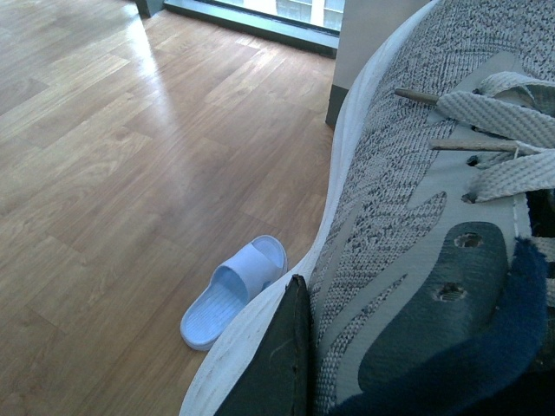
For this image, is the spot at pixel (278,379) less than 0.1 meters away from the camera?

Yes

For this image, is the spot at pixel (103,230) less than 0.45 meters away from the camera?

No

For this image, is the spot at pixel (251,224) less than 2 meters away from the camera?

Yes

For this image, is the spot at pixel (146,275) less than 0.4 meters away from the camera?

No

For this image, is the spot at pixel (293,139) less than 0.4 meters away from the camera?

No

For this image, is the spot at pixel (307,285) less than 0.05 meters away from the camera?

No

The spot at pixel (401,372) — depth? A rough figure will do.

Approx. 0.06 meters

